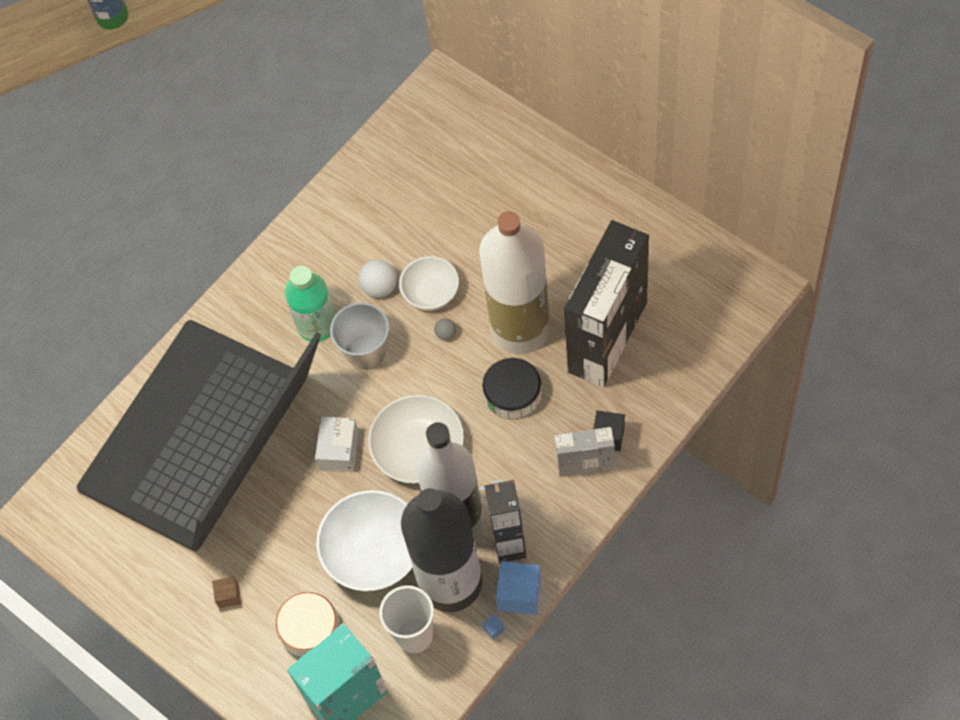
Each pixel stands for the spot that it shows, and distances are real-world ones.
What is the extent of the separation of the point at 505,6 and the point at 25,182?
1.643 metres

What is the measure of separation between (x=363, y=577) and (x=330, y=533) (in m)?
0.076

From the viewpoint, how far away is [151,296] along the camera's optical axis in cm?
371.9

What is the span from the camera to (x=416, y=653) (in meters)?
2.414

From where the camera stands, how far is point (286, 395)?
8.019 feet

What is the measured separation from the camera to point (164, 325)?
3687 mm

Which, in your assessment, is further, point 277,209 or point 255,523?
point 277,209

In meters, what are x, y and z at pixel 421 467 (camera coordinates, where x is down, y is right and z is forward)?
(0.140, -0.076, 2.312)

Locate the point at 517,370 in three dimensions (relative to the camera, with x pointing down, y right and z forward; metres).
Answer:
(0.015, 0.054, 2.551)

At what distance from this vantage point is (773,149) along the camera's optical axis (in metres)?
2.401

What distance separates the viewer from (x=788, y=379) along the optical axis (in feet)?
9.599

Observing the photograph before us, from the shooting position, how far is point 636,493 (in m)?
2.493

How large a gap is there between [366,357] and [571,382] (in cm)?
29.9

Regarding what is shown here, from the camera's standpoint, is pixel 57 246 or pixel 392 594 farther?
pixel 57 246

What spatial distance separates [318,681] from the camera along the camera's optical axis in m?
2.243

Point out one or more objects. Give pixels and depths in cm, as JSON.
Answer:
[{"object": "cup", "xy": [361, 334], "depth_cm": 262.8}, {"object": "box", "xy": [585, 451], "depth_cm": 244.1}]

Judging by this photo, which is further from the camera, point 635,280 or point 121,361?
point 121,361

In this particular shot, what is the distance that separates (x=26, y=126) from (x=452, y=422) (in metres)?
1.797
